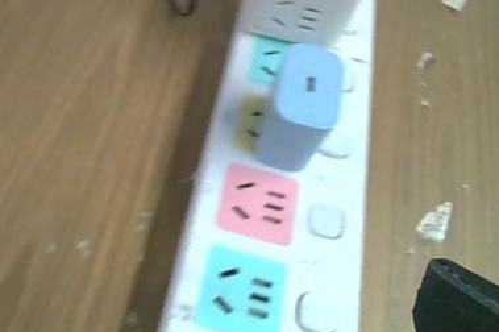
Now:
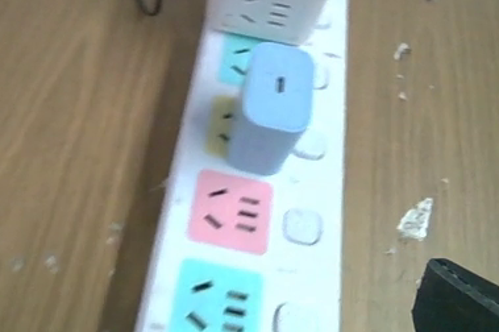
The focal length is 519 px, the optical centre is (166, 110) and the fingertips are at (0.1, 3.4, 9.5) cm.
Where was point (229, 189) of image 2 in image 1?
[257, 182]
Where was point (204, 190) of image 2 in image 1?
[233, 182]
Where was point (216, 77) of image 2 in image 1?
[246, 76]
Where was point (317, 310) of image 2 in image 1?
[338, 300]
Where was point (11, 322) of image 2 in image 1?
[44, 299]
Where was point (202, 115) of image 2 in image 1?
[232, 111]
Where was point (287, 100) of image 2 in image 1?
[317, 99]
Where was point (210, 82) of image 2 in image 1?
[240, 81]
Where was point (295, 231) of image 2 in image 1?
[319, 225]
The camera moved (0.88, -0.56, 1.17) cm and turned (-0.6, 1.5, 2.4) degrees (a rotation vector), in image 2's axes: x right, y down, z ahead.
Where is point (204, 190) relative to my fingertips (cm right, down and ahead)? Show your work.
Same point in image 1: (233, 182)
Lens distortion: small
Without the rotation = (233, 182) rotated by (0.6, -1.5, -2.4) degrees = (222, 174)
Shift in x = 222 - 204 = 18 px
Pixels from centre = 222 - 166 = 56 px
Depth = (focal length × move right - pixels from centre × move ahead) / shift = (519 × 0.88 - 56 × 1.17) / 18 = (456.72 - 65.52) / 18 = 391.2 / 18 = 21.7 cm
Right of the camera = (x - centre x) × depth / focal length = (204 - 166) × 21.7 / 519 = 1.6 cm
Down from the camera = (y - centre y) × depth / focal length = (190 - 110) × 21.7 / 519 = 3.3 cm
From the fingertips = (right, down, depth) - fingertips = (1.6, 3.3, 21.7) - (0.1, 3.4, 9.5) = (1.5, -0.1, 12.2) cm
Between the fingers? no
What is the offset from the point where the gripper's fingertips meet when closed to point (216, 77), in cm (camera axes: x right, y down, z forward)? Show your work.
Same point in image 1: (246, 76)
Lens distortion: small
Without the rotation = (246, 76) rotated by (0.6, -1.5, -2.4) degrees = (231, 68)
Shift in x = 231 - 216 = 15 px
Pixels from centre = 231 - 166 = 65 px
Depth = (focal length × move right - pixels from centre × move ahead) / shift = (519 × 0.88 - 65 × 1.17) / 15 = (456.72 - 76.05) / 15 = 380.67 / 15 = 25.4 cm
Right of the camera = (x - centre x) × depth / focal length = (216 - 166) × 25.4 / 519 = 2.4 cm
Down from the camera = (y - centre y) × depth / focal length = (77 - 110) × 25.4 / 519 = -1.6 cm
From the fingertips = (right, down, depth) - fingertips = (2.4, -1.6, 25.4) - (0.1, 3.4, 9.5) = (2.3, -5.0, 15.9) cm
Between the fingers? no
